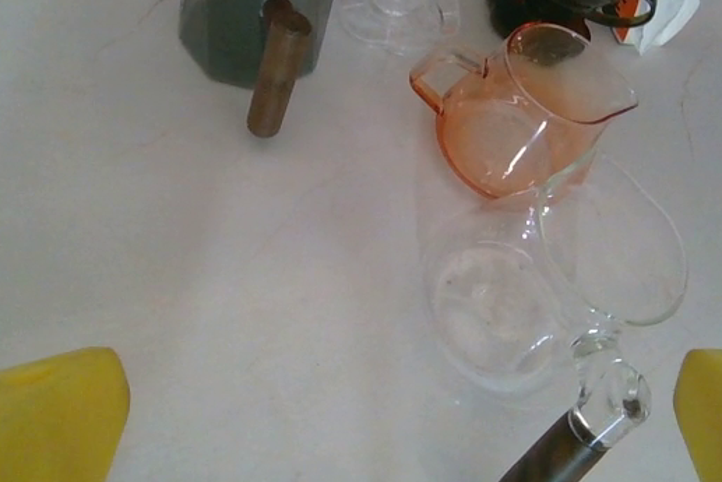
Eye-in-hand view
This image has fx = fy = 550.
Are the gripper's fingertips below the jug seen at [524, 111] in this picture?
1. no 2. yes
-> 2. yes
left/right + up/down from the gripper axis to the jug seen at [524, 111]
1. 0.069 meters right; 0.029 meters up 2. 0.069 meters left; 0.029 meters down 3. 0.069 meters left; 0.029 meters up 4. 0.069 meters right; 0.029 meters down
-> 4. 0.069 meters right; 0.029 meters down
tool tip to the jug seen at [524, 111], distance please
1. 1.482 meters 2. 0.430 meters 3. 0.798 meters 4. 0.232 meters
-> 4. 0.232 meters
